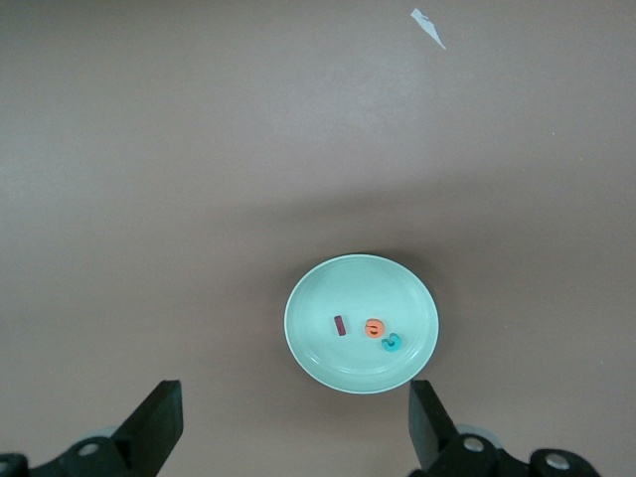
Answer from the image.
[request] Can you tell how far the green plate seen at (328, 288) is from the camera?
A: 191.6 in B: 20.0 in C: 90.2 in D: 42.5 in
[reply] B
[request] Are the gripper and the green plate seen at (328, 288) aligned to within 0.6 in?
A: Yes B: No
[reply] B
